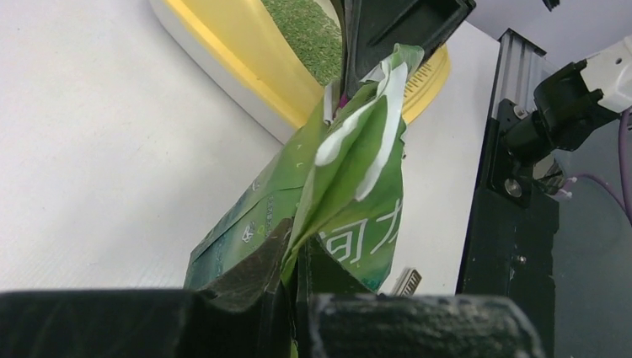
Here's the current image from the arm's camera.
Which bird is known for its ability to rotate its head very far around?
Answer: The owl.
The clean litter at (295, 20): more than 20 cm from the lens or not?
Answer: yep
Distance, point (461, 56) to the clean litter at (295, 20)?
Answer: 31.0 cm
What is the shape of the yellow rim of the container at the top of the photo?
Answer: The yellow rim is curved, with rounded corners.
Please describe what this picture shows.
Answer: Black robotic grippers hold a green bag with white markings above a white table, with a yellow and white container of green granules behind it and part of a robot arm at the right.
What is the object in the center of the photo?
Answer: It is a green plastic bag with white markings.
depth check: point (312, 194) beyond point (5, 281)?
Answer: nope
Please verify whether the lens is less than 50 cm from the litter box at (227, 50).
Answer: yep
